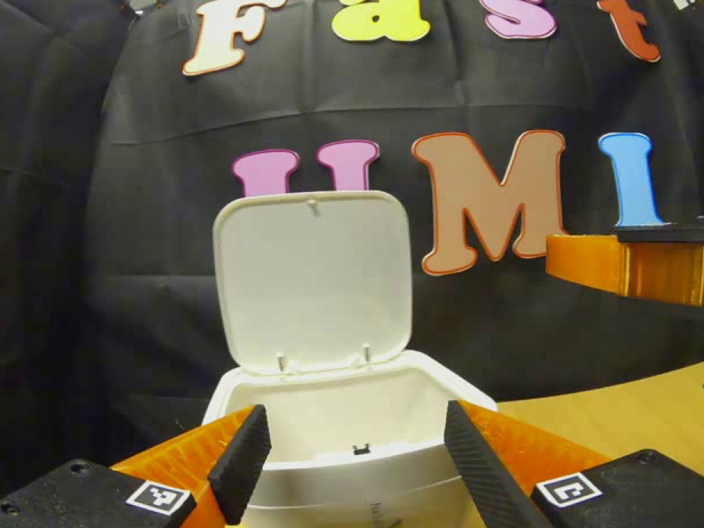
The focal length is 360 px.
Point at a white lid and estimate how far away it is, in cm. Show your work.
Pixel: (314, 281)
Edge pixels: (217, 288), (410, 274)
Size in pixels = √((410 - 217)² + (288 - 274)²) = 194 px
Real size ≈ 18.8 cm
Distance from the camera = focal length × real size / size in pixels = 360 × 18.8 / 194 = 34.9 cm
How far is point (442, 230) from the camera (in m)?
0.678
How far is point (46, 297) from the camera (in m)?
0.541
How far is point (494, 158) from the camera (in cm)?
66.4
